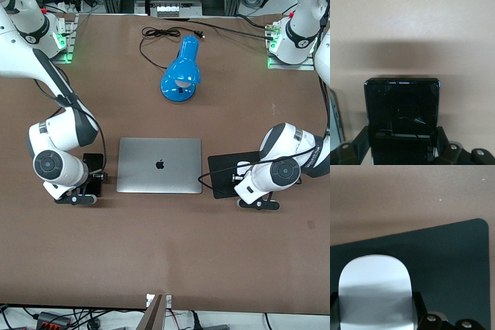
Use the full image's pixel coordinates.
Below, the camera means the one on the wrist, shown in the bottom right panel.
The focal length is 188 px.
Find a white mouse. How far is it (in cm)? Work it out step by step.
Pixel: (375, 290)
Opposite edges: (339, 302), (411, 297)
Size in pixels = √((411 - 339)² + (302 - 297)²) = 72 px
Actual size ≈ 5.7 cm
Depth = focal length · actual size / size in pixels = 188 · 5.7 / 72 = 14.9 cm
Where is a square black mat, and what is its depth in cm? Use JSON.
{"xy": [450, 256], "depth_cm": 18.5}
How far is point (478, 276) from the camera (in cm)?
19.3
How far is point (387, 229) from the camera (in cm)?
17.5
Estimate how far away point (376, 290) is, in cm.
14.5
